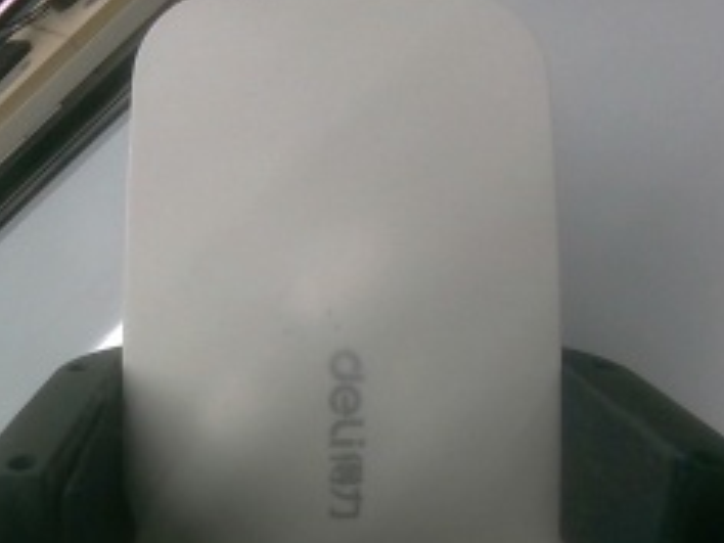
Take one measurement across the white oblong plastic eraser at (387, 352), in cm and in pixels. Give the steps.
Real span ≈ 6.0 cm
Edge pixels: (124, 352), (556, 352)
Span in pixels = 556 − 124 = 432 px
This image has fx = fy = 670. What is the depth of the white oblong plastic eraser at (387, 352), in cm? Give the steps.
Depth = focal length × real span / span in pixels = 670 × 6.0 / 432 = 9.3 cm
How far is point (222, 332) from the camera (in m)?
0.092
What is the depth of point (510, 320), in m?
0.091
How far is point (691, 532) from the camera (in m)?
0.069
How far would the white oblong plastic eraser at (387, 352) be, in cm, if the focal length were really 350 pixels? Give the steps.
Depth = focal length × real span / span in pixels = 350 × 6.0 / 432 = 4.9 cm
